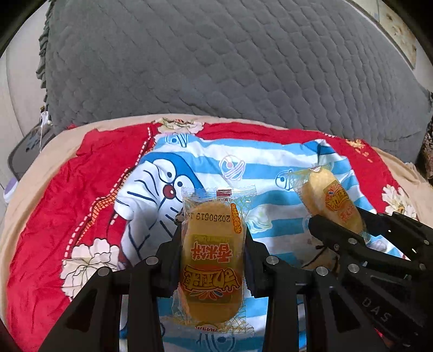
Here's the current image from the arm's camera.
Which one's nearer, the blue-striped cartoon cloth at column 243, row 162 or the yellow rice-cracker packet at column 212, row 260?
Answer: the yellow rice-cracker packet
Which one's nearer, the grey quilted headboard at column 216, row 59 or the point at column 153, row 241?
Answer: the point at column 153, row 241
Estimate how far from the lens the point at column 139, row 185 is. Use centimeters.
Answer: roughly 17.2 cm
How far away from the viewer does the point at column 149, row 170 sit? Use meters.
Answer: roughly 0.191 m
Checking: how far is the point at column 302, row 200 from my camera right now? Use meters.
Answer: roughly 0.130 m
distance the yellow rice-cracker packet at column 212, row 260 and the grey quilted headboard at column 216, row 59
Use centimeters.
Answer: roughly 41.5 cm
